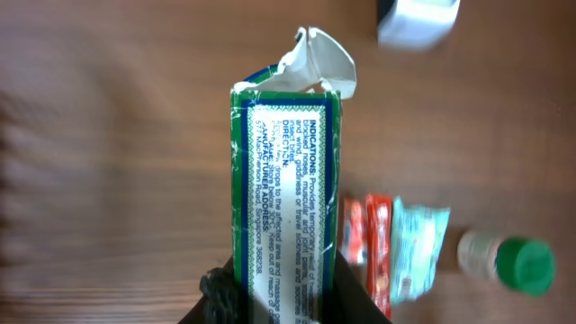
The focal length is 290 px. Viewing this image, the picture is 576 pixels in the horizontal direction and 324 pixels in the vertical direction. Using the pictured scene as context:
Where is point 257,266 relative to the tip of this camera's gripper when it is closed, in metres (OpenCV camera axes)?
(-0.007, -0.008, -0.022)

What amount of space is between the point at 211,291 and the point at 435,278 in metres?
0.415

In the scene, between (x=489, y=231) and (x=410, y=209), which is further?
(x=489, y=231)

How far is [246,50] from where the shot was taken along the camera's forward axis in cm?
34.3

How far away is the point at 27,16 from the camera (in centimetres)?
28.6

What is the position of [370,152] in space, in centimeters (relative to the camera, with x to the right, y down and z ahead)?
(10.6, -1.3, 38.0)

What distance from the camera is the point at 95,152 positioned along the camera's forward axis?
0.296 meters

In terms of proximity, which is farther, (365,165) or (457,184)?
(457,184)

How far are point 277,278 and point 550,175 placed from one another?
1.894 ft

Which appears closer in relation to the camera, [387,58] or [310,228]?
[310,228]

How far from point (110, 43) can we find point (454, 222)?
19.06 inches

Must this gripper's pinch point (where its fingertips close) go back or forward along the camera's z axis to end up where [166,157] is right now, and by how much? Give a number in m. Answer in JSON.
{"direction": "forward", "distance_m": 0.219}

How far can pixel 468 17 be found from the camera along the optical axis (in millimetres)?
435

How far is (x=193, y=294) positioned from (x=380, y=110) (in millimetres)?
318

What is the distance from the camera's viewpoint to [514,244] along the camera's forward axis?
0.343 meters

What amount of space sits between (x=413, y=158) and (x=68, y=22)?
43.0 centimetres

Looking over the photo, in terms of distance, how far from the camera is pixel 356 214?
1.111 feet

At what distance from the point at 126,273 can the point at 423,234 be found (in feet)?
1.111

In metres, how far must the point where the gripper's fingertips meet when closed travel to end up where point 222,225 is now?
0.245

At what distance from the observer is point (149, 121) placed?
1.021ft

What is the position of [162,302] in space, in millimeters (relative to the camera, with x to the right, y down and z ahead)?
(-133, 148, 306)

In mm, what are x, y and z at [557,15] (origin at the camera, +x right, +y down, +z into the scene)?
(450, -246, 486)

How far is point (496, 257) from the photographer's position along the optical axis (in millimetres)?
354

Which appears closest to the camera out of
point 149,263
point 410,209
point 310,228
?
point 310,228

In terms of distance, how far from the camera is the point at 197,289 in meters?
0.316

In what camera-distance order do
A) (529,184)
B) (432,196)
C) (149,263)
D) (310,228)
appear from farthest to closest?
(529,184), (432,196), (149,263), (310,228)

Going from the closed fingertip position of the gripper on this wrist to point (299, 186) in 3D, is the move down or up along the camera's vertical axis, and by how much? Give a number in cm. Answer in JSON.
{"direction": "up", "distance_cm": 2.8}
